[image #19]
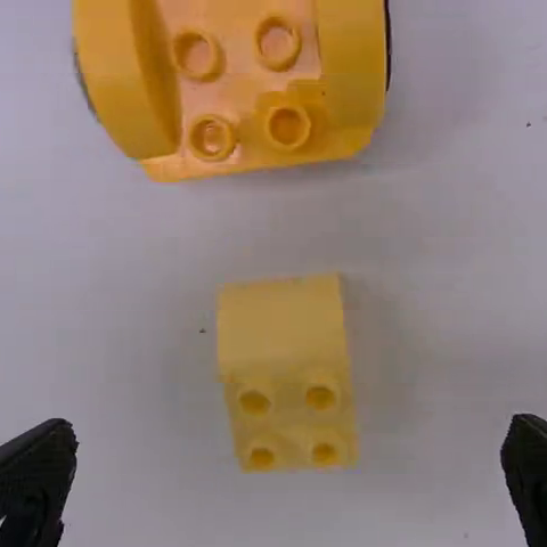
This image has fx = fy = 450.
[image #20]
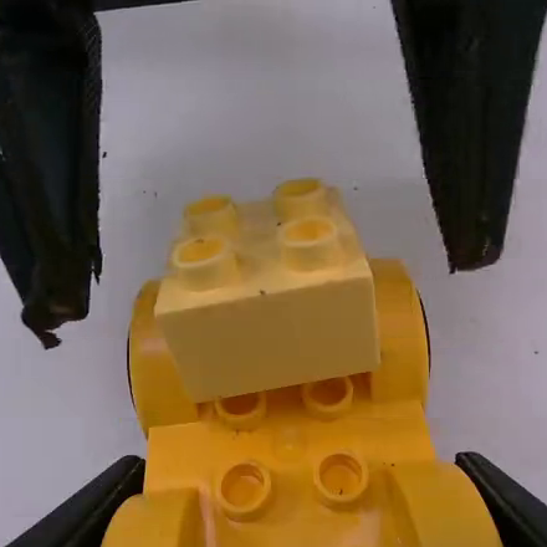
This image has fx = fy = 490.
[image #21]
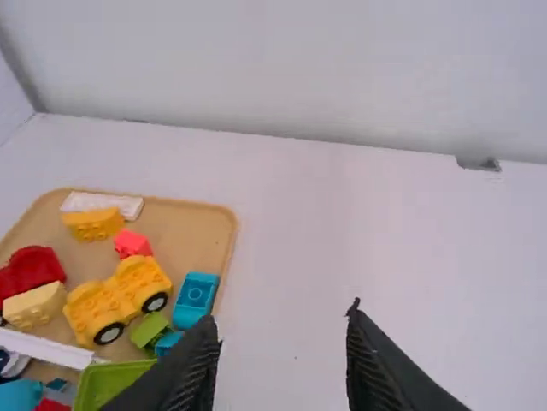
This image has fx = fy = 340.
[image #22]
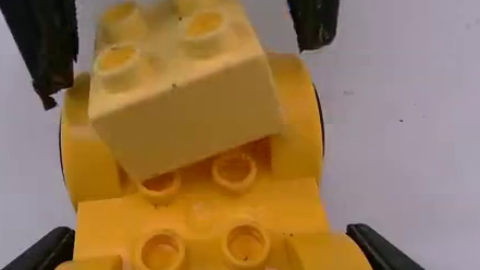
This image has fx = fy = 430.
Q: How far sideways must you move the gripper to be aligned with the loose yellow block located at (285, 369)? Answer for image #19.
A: Left by 0.2 cm.
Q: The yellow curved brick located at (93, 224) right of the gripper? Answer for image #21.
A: No.
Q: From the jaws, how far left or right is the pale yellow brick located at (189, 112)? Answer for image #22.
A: Left by 0.5 cm.
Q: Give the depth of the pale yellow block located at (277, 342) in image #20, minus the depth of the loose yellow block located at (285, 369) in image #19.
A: -2.9 cm.
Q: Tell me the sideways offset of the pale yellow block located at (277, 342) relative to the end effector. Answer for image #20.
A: Left by 0.5 cm.
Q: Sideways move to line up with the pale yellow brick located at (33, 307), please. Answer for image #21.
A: Left by 23.7 cm.
